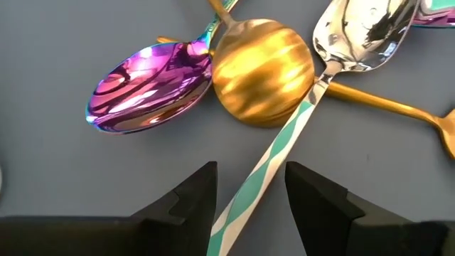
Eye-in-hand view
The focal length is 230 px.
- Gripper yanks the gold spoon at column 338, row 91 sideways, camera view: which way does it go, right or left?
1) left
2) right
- 1)
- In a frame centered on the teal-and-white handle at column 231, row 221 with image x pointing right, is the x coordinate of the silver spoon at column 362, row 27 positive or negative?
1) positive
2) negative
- 1)
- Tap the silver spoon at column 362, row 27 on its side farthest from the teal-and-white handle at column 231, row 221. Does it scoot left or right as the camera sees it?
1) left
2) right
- 1)
